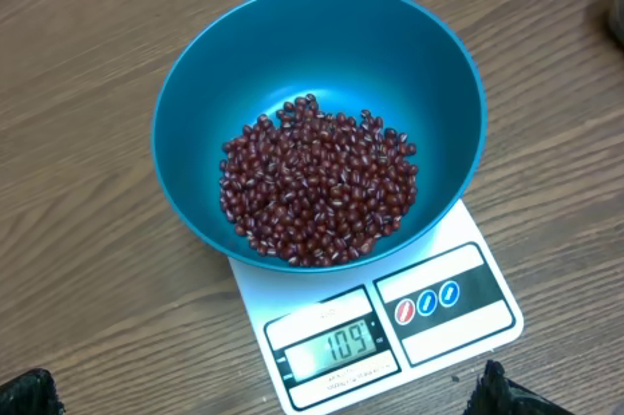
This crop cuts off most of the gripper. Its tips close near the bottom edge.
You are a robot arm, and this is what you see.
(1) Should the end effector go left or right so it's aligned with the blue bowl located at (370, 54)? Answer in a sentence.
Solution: It's right for the blue bowl.
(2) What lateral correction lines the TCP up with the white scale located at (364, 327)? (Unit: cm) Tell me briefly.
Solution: About 5.7 cm to the right.
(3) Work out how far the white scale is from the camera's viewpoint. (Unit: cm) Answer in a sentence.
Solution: That's 26.4 cm.
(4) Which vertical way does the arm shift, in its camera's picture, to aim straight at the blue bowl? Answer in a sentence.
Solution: It's up.
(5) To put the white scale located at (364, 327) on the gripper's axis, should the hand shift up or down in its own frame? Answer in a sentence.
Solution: Shift down.
